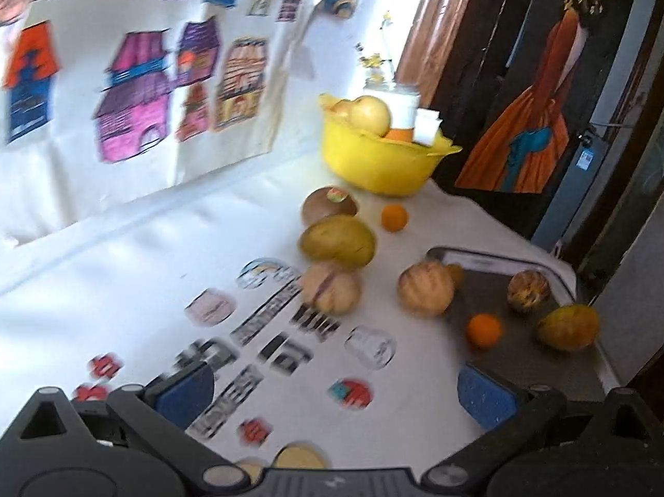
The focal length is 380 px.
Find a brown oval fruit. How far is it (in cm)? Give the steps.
Position in the image: (325, 202)
Endpoints: (301, 210), (353, 198)
Apparent size = √((353 - 301)² + (210 - 198)²) = 53 px
Actual size ≈ 5.7 cm
Distance = focal length × actual size / apparent size = 380 × 5.7 / 53 = 40.9 cm
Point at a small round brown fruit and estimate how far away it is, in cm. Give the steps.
Position in the image: (425, 285)
Endpoints: (399, 299), (453, 281)
Apparent size = √((453 - 399)² + (299 - 281)²) = 57 px
Actual size ≈ 5.2 cm
Distance = focal length × actual size / apparent size = 380 × 5.2 / 57 = 34.7 cm
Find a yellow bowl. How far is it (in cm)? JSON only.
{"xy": [376, 165], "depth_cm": 49.0}
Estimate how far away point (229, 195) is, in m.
0.431
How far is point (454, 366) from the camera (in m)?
0.313
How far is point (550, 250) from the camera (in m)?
1.916
